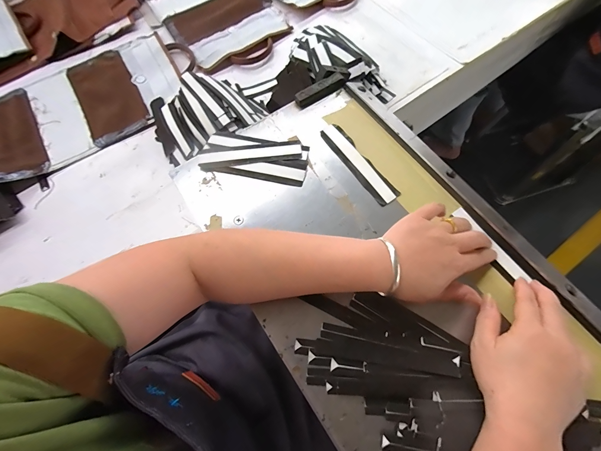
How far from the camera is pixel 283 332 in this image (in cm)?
30.7

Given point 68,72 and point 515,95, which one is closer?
point 68,72

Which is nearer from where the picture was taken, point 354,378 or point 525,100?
point 354,378

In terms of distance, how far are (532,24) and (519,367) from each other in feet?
2.451

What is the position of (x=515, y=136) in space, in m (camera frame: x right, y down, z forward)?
(1.005, -0.413, 1.303)

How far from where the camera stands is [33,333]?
0.175 m

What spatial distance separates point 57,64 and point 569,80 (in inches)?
52.34

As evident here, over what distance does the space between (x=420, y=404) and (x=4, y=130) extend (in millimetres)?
830

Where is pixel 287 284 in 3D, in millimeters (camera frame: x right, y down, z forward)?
(-13, 58, 275)

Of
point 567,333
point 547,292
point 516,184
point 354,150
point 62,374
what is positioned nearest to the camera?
point 62,374

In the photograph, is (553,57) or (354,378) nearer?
(354,378)

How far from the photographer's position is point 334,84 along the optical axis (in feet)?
1.376

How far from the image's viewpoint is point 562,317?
0.880 ft

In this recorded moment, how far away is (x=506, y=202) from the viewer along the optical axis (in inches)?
47.91

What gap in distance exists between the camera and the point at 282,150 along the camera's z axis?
1.267ft

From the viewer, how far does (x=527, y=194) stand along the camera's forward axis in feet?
3.882

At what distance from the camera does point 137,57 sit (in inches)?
23.96

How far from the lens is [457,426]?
0.259 m

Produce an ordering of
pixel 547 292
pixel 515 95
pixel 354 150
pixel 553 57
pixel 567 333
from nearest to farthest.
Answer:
1. pixel 567 333
2. pixel 547 292
3. pixel 354 150
4. pixel 553 57
5. pixel 515 95

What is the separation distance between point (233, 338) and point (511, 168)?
1.580m

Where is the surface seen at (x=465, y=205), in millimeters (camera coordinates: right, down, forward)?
(210, -25, 355)

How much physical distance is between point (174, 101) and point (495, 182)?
1.581 m

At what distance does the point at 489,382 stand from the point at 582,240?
144.3 centimetres
